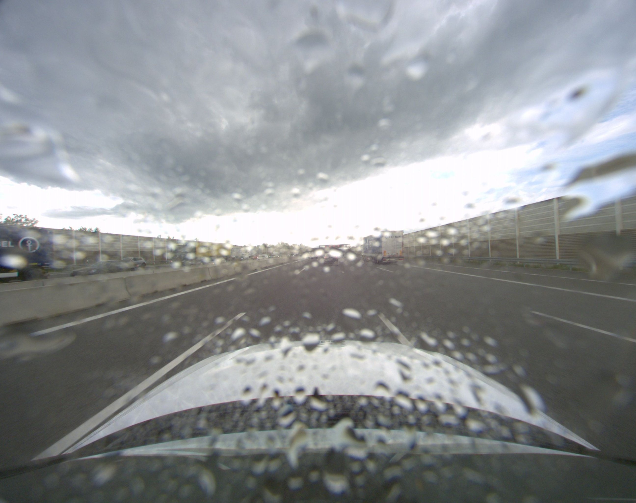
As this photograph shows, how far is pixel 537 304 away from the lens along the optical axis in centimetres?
650

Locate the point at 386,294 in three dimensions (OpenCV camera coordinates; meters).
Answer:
(2.25, 1.55, 8.40)

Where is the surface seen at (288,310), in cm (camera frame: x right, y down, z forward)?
(-90, 158, 633)

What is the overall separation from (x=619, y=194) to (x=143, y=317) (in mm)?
25986

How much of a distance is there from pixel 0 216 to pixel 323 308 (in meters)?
59.0

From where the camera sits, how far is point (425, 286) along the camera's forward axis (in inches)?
405

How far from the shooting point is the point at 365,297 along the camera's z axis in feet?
26.1

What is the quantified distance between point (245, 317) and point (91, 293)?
17.6 feet

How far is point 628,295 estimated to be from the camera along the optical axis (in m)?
7.41

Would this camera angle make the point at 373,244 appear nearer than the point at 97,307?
No

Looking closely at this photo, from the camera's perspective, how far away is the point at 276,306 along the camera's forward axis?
22.6 feet

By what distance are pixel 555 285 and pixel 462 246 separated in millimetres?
25802

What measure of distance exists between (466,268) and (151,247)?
57949 millimetres

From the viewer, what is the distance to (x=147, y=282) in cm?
951

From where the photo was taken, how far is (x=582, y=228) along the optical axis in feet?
58.5

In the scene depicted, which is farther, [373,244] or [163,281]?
[373,244]

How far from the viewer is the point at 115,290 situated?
8049 mm

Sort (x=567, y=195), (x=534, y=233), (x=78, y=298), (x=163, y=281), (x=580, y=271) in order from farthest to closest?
1. (x=534, y=233)
2. (x=567, y=195)
3. (x=580, y=271)
4. (x=163, y=281)
5. (x=78, y=298)

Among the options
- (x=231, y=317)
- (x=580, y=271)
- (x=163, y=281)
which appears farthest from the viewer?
(x=580, y=271)

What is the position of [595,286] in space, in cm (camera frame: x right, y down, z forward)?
(1070, 140, 932)

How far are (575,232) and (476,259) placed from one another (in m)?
10.4

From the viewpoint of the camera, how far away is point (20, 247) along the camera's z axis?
1627 centimetres

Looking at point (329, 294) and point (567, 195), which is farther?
point (567, 195)
